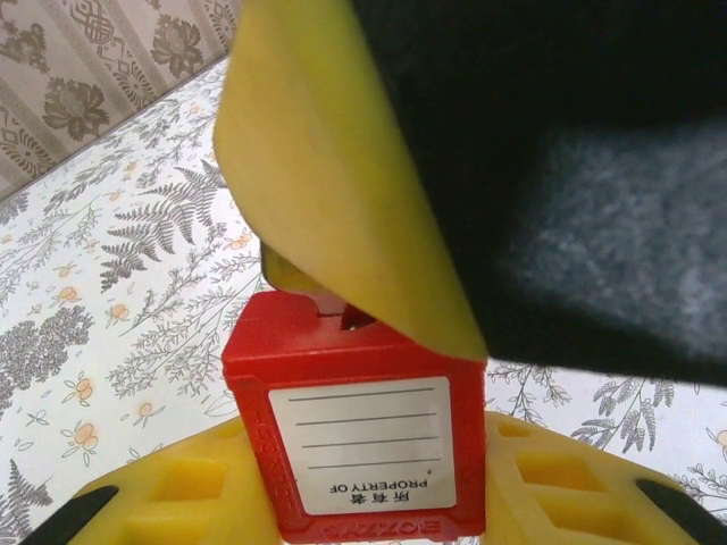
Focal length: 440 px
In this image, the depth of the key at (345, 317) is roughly 7.0 cm.
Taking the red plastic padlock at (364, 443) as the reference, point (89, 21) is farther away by 39.6 cm.
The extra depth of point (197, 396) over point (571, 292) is 26.3 cm.
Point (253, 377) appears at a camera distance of 6.4 cm.
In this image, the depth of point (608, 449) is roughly 23.9 cm.
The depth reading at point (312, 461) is 7.1 cm.
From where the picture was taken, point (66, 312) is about 35.5 cm away.
